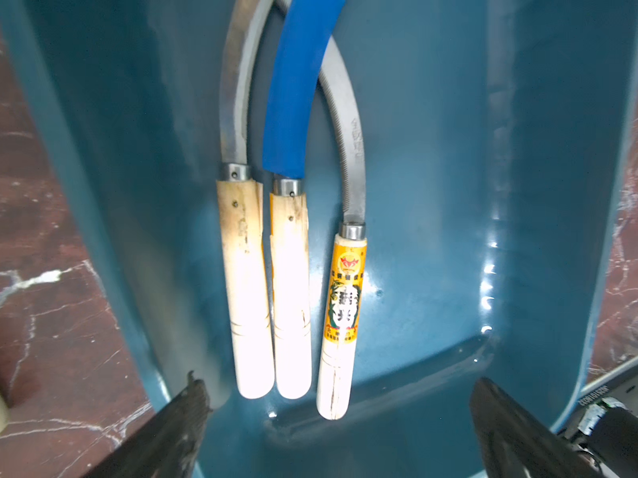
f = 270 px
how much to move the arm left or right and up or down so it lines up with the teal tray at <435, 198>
right 7 cm; up 2 cm
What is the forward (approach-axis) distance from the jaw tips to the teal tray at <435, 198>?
13 cm
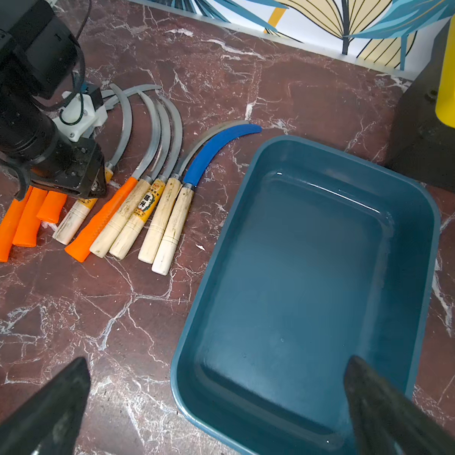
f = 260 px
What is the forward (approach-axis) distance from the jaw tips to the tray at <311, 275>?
24 cm
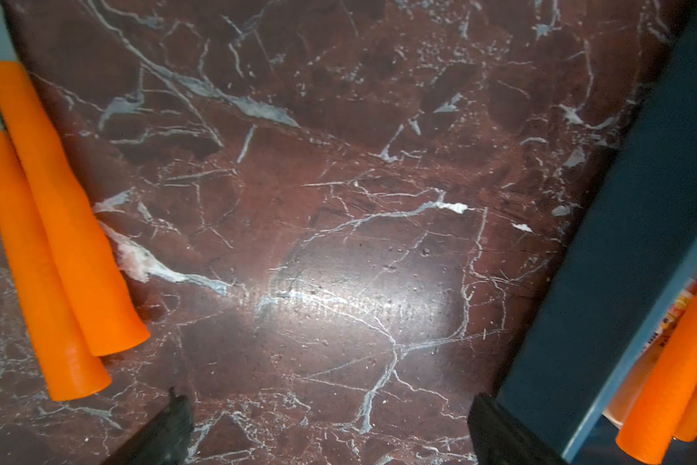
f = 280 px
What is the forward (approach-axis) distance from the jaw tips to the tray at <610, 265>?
7 cm
